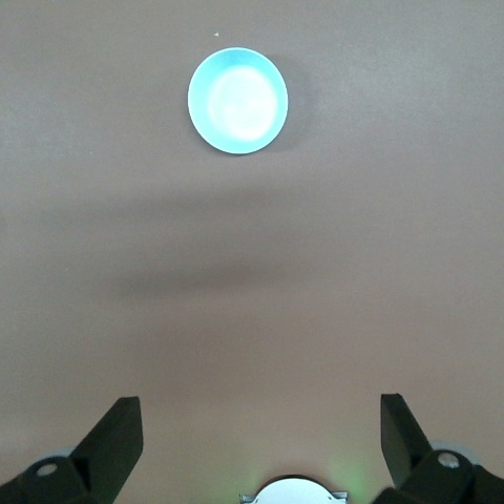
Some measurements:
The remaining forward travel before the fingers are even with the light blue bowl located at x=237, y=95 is 0.38 m.
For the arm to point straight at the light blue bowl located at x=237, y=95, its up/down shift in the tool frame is 0.22 m up.
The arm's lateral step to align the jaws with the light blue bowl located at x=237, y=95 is 0.05 m left.
